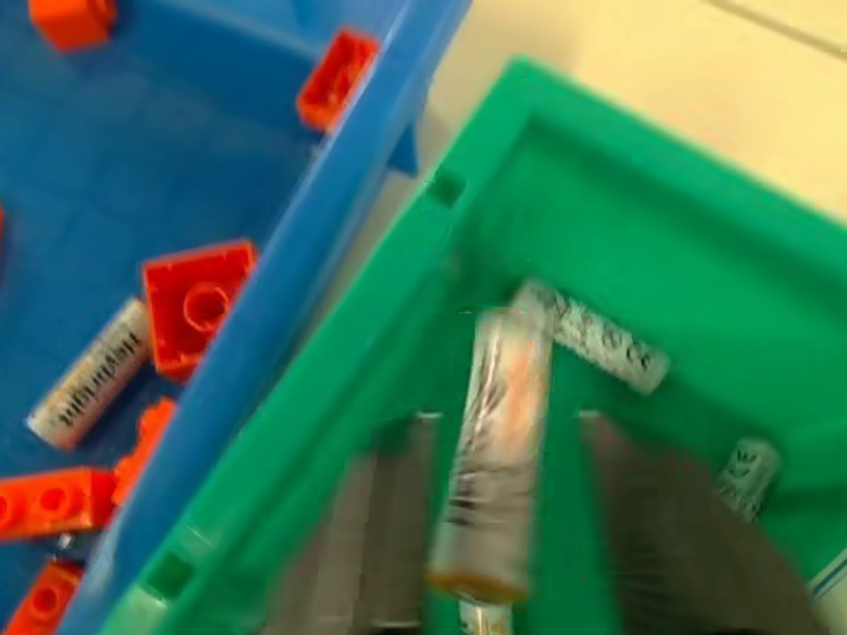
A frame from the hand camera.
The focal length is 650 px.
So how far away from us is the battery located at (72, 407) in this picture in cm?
Along the camera's viewing axis, the battery located at (72, 407) is 19 centimetres out.
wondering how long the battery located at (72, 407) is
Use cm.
The span of the battery located at (72, 407) along its longest direction is 5 centimetres.
